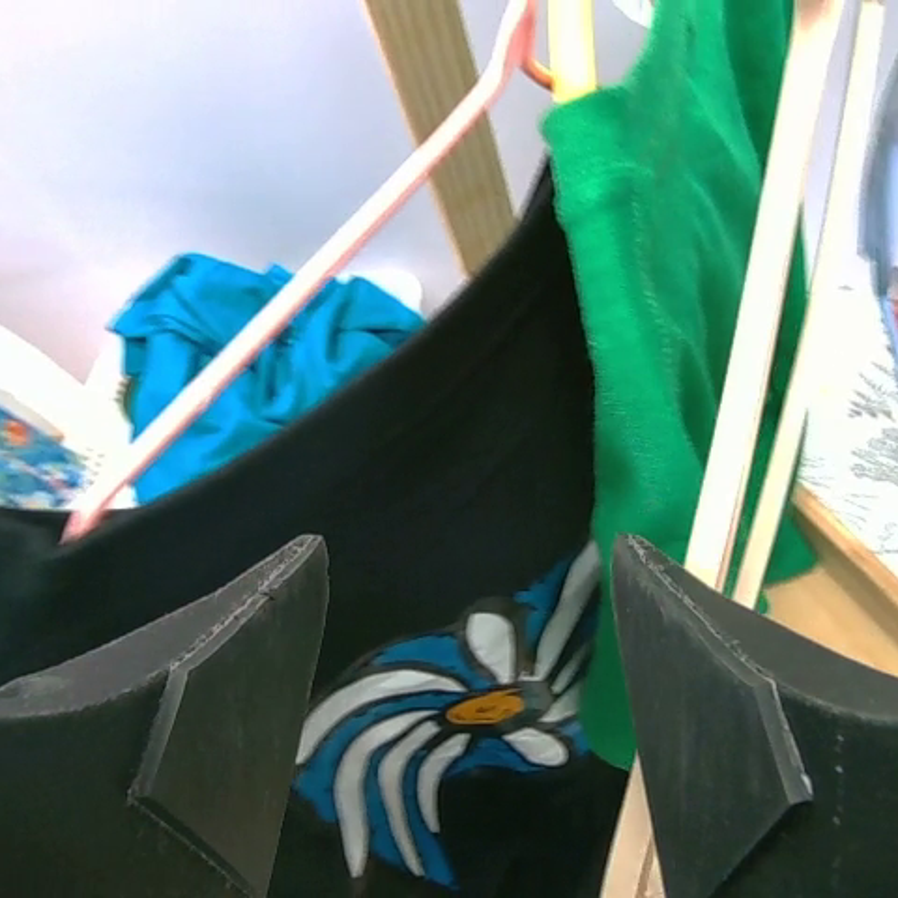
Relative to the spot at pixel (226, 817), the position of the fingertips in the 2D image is higher.
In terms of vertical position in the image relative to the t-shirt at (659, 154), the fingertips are further down.
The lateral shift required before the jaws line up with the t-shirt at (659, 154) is 5.0cm right.
